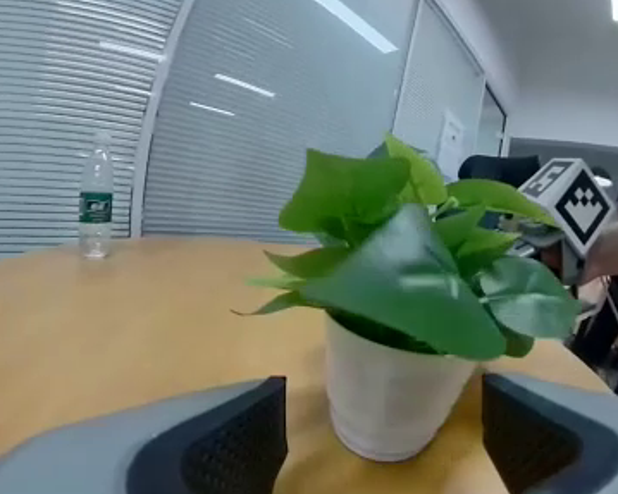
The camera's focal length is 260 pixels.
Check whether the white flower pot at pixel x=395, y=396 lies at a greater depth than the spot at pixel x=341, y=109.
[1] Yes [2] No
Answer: 2
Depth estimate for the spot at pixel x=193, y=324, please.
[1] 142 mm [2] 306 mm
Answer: 2
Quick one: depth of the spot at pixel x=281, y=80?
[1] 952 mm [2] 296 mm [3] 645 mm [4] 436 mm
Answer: 1
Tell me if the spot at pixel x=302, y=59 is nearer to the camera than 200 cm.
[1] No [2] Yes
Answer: 2
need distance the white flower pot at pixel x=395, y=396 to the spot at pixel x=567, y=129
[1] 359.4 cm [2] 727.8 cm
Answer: 1
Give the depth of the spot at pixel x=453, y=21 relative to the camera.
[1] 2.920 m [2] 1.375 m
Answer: 2
